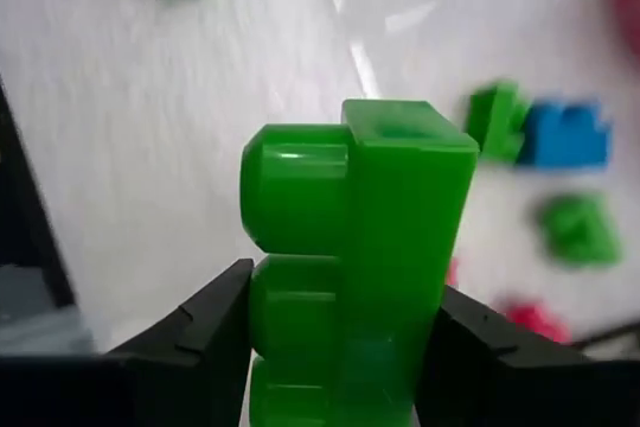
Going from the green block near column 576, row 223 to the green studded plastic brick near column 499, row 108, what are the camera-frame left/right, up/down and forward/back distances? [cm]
7.4 centimetres left / 9.4 centimetres up / 1.3 centimetres back.
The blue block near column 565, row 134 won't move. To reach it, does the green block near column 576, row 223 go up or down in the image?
Up.
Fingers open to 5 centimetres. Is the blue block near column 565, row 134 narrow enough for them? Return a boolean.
False
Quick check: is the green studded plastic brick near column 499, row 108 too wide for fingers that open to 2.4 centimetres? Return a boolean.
True
